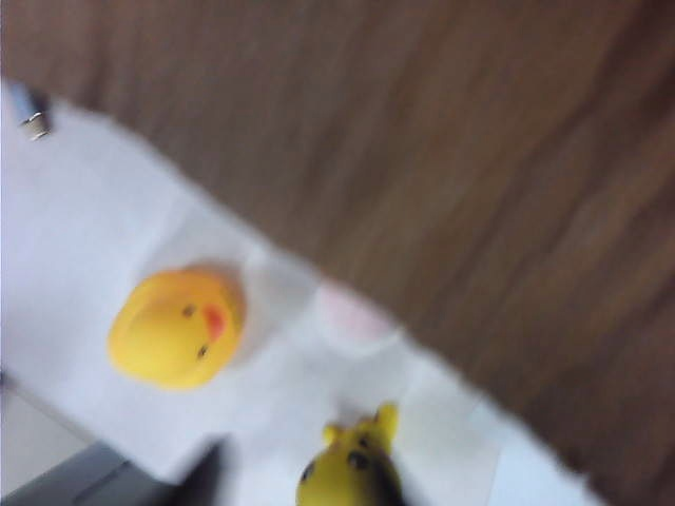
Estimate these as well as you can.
What distance separates the spot at pixel [383, 304] from the camera?

3 inches.

depth of the spot at pixel [137, 41]

3 inches.

The spot at pixel [6, 357] — depth?

9 inches.

Depth estimate for the spot at pixel [211, 240], please.

8 inches.

